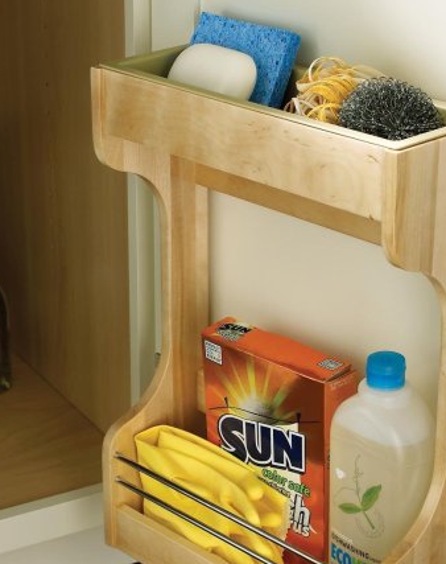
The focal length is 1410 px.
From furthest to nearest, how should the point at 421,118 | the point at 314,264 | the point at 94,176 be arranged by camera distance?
the point at 94,176, the point at 314,264, the point at 421,118

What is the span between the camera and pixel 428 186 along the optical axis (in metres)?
1.04

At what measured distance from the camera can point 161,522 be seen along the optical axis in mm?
1390

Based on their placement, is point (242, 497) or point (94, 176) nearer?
point (242, 497)

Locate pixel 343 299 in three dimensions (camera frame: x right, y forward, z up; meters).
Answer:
(0.11, 1.27, -0.02)

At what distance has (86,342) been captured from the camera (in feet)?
5.63

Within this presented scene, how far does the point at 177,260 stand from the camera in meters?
1.39

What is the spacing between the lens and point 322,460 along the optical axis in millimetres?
1284

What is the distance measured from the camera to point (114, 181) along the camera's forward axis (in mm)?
1558

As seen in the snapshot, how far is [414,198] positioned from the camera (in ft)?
3.41

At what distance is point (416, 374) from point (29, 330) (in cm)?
79

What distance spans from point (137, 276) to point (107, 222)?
91 millimetres

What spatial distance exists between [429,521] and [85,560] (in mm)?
617

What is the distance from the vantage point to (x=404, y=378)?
47.0 inches

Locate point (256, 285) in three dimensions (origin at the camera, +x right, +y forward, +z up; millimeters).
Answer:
(33, 1372, -4)

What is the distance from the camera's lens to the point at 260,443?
1.33 m

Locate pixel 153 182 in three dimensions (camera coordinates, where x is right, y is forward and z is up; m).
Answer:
(-0.07, 1.34, 0.09)

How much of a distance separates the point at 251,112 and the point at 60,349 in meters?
0.73

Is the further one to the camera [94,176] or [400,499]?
[94,176]

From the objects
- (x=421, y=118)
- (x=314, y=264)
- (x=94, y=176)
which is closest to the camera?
(x=421, y=118)

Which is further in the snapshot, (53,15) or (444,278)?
(53,15)

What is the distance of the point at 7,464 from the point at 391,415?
0.60 m

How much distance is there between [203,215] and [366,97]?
347 mm
